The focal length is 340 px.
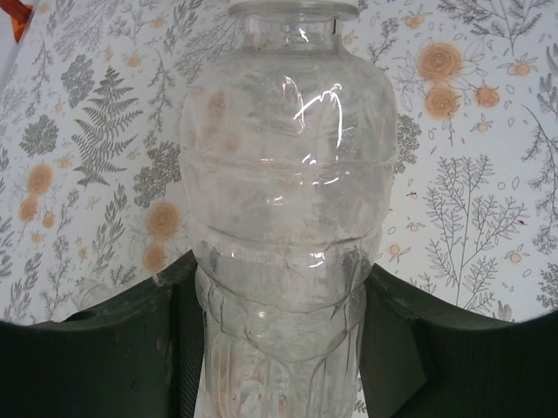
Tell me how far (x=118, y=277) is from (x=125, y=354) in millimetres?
352

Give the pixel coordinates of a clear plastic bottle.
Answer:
[288,200]

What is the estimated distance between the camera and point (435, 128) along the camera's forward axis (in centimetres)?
31.8

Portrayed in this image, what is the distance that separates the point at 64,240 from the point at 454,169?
43.6 cm

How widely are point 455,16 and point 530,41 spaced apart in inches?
2.77

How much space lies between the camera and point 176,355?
9.6 centimetres

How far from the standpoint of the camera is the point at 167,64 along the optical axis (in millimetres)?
413

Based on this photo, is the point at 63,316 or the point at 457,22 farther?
the point at 63,316

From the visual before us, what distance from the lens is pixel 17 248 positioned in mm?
427

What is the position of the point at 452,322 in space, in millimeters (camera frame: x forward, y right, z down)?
(67, 35, 22)

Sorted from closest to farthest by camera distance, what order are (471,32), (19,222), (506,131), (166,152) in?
(506,131) < (471,32) < (166,152) < (19,222)

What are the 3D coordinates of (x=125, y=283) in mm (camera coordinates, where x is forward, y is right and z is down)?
(378, -168, 82)

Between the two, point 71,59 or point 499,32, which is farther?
point 71,59

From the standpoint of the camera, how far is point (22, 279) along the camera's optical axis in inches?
16.42

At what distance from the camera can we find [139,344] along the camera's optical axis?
72 millimetres

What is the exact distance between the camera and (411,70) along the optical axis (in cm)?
33.3

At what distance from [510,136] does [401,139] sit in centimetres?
9.2

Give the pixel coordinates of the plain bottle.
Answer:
(288, 174)

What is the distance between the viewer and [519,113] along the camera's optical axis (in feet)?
0.989
